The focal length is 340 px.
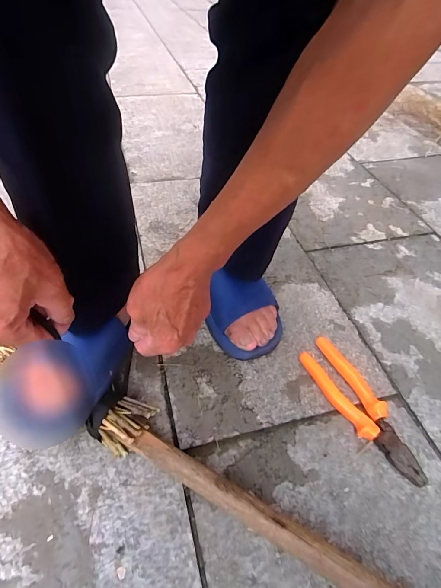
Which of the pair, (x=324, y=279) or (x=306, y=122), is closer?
(x=306, y=122)

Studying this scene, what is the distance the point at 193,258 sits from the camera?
283 mm

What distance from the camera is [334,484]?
386 millimetres

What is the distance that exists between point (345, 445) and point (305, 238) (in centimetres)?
39.2

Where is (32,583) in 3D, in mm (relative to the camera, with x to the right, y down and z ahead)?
(-174, 267, 315)

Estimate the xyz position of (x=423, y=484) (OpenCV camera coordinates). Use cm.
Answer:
(23.0, 21.6, 38.6)

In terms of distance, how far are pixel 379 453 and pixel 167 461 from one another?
0.835 feet

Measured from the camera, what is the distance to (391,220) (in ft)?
2.398

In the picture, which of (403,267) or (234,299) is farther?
(403,267)

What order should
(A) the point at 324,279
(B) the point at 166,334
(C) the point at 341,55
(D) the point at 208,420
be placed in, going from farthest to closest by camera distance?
(A) the point at 324,279, (D) the point at 208,420, (B) the point at 166,334, (C) the point at 341,55

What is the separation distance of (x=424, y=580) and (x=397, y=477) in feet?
0.302

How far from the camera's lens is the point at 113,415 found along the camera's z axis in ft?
1.223

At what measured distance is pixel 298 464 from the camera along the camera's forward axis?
395mm

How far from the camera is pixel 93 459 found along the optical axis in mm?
387

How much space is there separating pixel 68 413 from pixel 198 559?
0.194m

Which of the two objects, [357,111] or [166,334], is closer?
[357,111]

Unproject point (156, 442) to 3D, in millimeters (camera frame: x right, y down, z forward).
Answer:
(-69, 159, 364)

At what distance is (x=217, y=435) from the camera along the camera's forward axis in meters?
0.412

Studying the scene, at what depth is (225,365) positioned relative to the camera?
18.65 inches

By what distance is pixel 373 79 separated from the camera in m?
0.185

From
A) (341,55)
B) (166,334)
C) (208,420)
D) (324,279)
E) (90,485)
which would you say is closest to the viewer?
(341,55)

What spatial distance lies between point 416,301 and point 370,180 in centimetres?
39.4

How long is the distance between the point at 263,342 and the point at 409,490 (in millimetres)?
235
